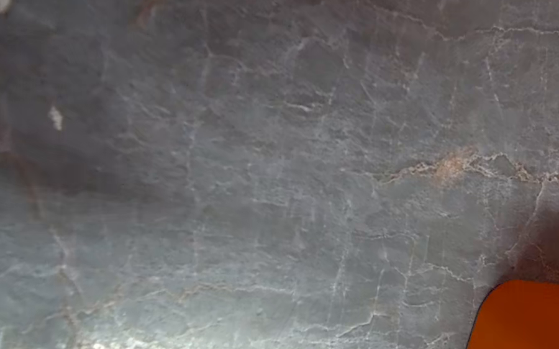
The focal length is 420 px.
Estimate the camera's range to point (35, 262).
Answer: approximately 147 millimetres
Point (79, 326) or point (558, 96), which one's closer?
Answer: point (79, 326)
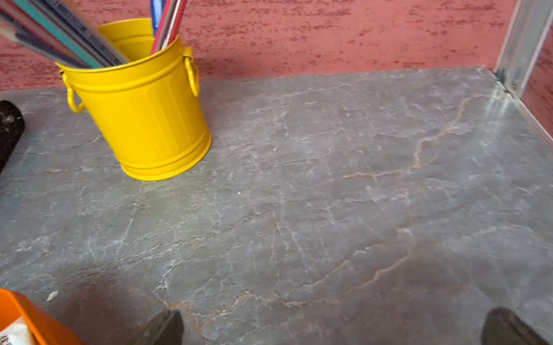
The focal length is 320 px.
Estimate the camera's range to point (479, 27).
Answer: approximately 392 millimetres
Point (331, 76) or point (307, 275), which one's closer?
Answer: point (307, 275)
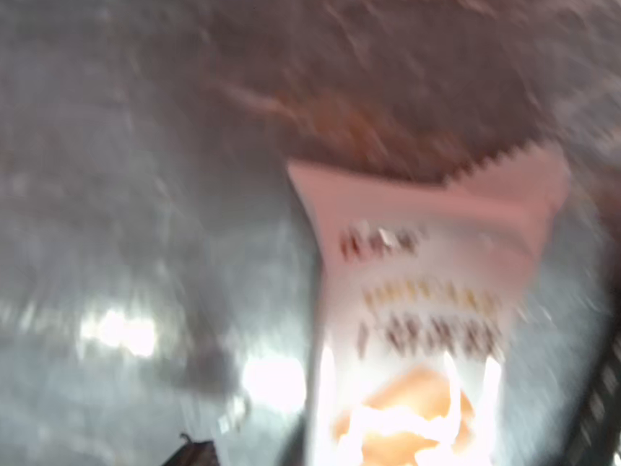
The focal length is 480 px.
Estimate the camera's range to point (417, 465).
Answer: approximately 105 millimetres
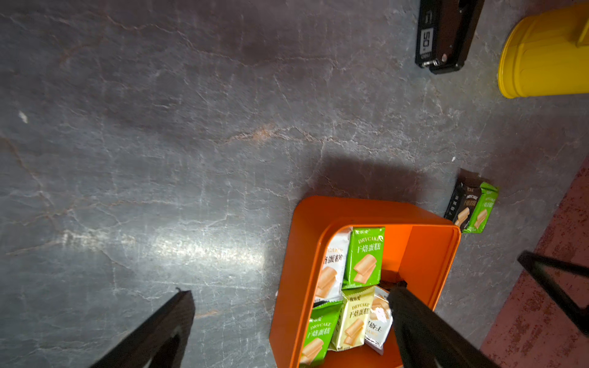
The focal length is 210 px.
Estimate the camera's range to point (538, 90).
Answer: approximately 255 millimetres
